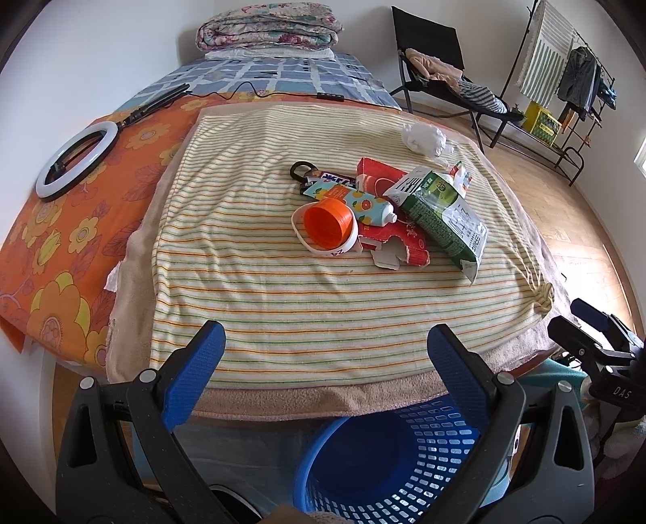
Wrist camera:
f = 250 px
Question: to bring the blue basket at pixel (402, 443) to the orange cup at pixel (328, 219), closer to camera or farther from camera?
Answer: closer

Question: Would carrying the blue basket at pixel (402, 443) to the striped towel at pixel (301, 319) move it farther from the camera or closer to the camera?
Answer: closer

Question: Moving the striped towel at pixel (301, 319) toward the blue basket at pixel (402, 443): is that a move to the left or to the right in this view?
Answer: right

